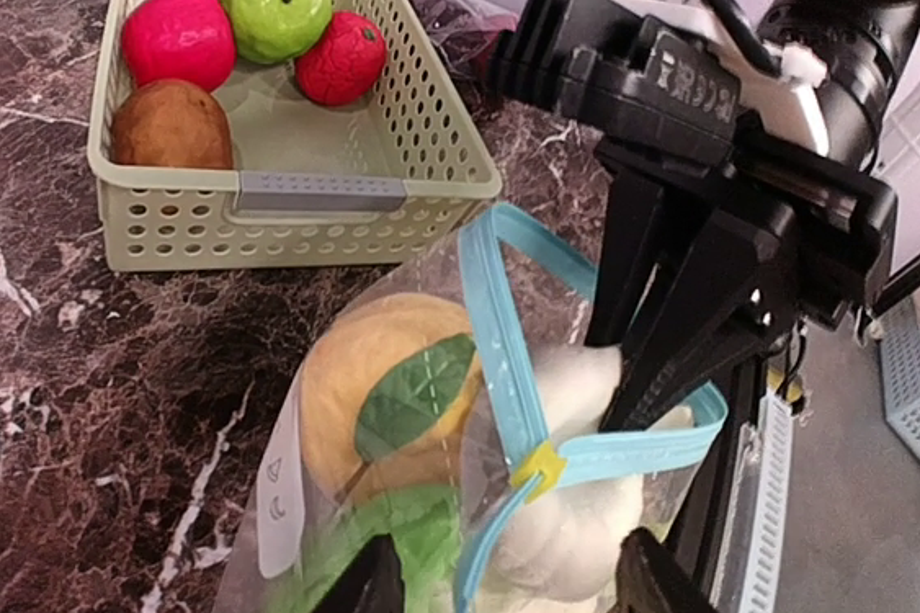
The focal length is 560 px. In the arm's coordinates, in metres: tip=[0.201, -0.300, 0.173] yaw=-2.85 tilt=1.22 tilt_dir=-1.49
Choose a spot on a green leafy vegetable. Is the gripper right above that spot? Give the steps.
Green leafy vegetable: pixel (415, 393)
Spot straight below the gripper: (427, 586)
Error right in the image: about -0.009 m
Error up in the image: about 0.049 m
Image right, in the arm's axes = (cos(yaw), sin(yaw)) = (cos(-2.85), sin(-2.85)) = (-0.958, -0.287)
Image up, in the arm's axes = (-sin(yaw), cos(yaw)) = (0.287, -0.958)
Move = error right * image right + error up * image up = -0.009 * (-0.958, -0.287) + 0.049 * (0.287, -0.958) = (0.023, -0.044) m
New position = tip + move = (0.201, -0.300) + (0.023, -0.044) = (0.224, -0.344) m
Length of the move = sqrt(0.023^2 + (-0.044)^2) = 0.050 m
Lined up (within 0.02 m)? 0.050 >= 0.02, so no
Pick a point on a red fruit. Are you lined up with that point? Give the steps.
Red fruit: pixel (342, 66)
Spot straight below the gripper: (427, 586)
Error right in the image: about -0.062 m
Error up in the image: about 0.317 m
Image right, in the arm's axes = (cos(yaw), sin(yaw)) = (cos(-2.85), sin(-2.85)) = (-0.958, -0.287)
Image up, in the arm's axes = (-sin(yaw), cos(yaw)) = (0.287, -0.958)
Move = error right * image right + error up * image up = -0.062 * (-0.958, -0.287) + 0.317 * (0.287, -0.958) = (0.150, -0.286) m
New position = tip + move = (0.201, -0.300) + (0.150, -0.286) = (0.351, -0.586) m
Length of the move = sqrt(0.150^2 + (-0.286)^2) = 0.323 m
Lined up (within 0.02 m)? 0.323 >= 0.02, so no
